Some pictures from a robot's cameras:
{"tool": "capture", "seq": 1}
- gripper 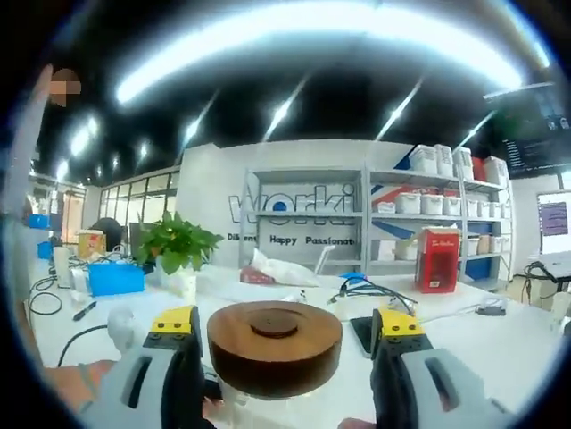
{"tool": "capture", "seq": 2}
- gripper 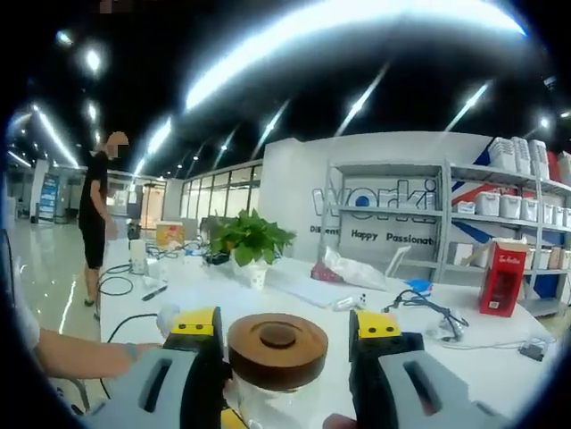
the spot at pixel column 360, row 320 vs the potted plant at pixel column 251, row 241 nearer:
spot at pixel column 360, row 320
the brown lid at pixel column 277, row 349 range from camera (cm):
11
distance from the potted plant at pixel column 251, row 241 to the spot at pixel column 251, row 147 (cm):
410
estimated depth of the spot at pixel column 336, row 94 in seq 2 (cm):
231
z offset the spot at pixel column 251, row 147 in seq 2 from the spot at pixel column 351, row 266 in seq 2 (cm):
351
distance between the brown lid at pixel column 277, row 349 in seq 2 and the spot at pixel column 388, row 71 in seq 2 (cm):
271
